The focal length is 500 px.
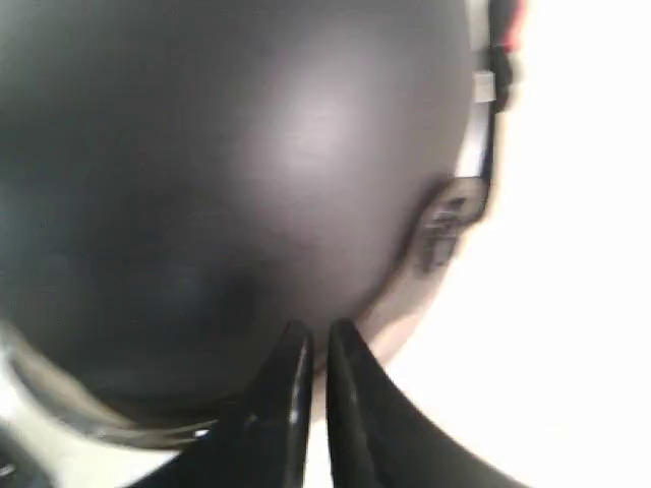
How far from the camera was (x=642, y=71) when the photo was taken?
1.522 ft

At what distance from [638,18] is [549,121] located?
136 millimetres

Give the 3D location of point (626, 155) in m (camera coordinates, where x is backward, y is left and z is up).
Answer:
(-0.481, -0.286, 0.062)

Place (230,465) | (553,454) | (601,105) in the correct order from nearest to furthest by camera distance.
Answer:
(230,465) → (553,454) → (601,105)

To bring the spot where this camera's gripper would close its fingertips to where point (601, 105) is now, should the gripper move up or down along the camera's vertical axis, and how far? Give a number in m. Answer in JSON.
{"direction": "up", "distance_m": 0.145}

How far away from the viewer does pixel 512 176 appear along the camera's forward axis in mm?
509

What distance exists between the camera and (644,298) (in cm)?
41.9

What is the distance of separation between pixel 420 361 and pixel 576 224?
0.20m

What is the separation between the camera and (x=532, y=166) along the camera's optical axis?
0.51 m

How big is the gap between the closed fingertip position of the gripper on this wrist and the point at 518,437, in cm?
35.1

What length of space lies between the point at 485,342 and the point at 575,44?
26.3 centimetres

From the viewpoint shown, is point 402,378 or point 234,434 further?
point 402,378

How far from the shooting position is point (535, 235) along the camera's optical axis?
0.47 meters

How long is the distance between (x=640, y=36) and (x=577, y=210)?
0.511 feet

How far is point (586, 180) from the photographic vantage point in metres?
0.48

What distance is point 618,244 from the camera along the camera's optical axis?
1.462 feet

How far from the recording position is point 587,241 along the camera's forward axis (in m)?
0.46

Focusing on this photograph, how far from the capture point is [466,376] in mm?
435

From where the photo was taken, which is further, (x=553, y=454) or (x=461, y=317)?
(x=461, y=317)

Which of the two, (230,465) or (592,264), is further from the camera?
(592,264)

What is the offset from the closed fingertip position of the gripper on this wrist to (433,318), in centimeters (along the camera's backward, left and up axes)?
(-28.0, -8.8, -4.6)

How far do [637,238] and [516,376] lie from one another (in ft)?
0.53

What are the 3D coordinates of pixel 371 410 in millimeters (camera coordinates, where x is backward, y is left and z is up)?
(-79, -7, -30)

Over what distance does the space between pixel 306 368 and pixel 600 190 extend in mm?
462

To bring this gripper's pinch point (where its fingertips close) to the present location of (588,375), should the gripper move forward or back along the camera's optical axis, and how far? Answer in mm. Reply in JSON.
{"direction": "forward", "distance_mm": 287}

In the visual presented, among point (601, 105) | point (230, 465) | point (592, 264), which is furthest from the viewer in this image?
point (601, 105)

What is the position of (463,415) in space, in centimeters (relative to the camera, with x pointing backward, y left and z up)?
(-42.2, -11.6, -16.3)
